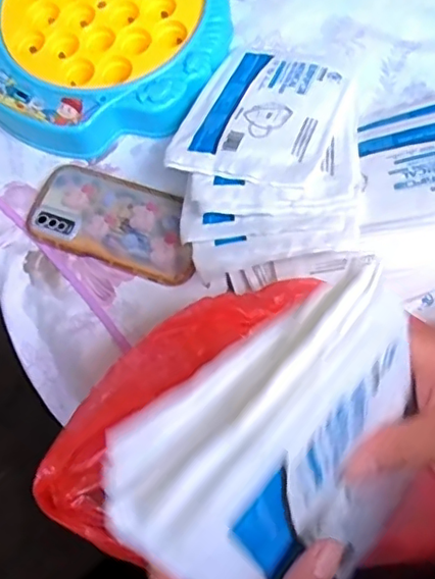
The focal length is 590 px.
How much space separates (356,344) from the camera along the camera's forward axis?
0.22 metres

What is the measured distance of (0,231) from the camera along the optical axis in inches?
22.67

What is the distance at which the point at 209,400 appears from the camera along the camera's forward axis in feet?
0.68

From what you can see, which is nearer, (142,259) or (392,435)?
(392,435)

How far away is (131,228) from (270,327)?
0.34m

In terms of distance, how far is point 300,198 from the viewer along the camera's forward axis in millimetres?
478

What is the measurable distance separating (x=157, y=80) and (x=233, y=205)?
171 mm

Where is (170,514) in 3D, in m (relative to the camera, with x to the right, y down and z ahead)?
(-0.016, 0.075, 0.193)

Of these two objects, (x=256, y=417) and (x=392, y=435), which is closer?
(x=256, y=417)

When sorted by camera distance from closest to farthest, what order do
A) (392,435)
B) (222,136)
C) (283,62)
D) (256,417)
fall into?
(256,417)
(392,435)
(222,136)
(283,62)

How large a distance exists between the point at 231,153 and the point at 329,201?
0.10 metres

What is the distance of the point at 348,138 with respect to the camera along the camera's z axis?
521mm

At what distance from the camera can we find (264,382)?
208mm

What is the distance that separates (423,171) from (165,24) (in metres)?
0.30

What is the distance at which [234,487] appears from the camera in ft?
0.64

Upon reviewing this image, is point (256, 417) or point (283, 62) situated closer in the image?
point (256, 417)

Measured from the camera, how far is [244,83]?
1.892 feet

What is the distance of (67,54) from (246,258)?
1.024ft

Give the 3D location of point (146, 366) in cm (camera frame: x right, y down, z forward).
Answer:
(-4.8, 5.2, 39.9)

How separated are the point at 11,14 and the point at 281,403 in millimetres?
583

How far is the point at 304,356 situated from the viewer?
0.21 m

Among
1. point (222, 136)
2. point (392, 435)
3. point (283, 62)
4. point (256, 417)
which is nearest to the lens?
point (256, 417)

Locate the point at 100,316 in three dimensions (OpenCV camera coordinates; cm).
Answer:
(-10.4, 2.5, 52.7)
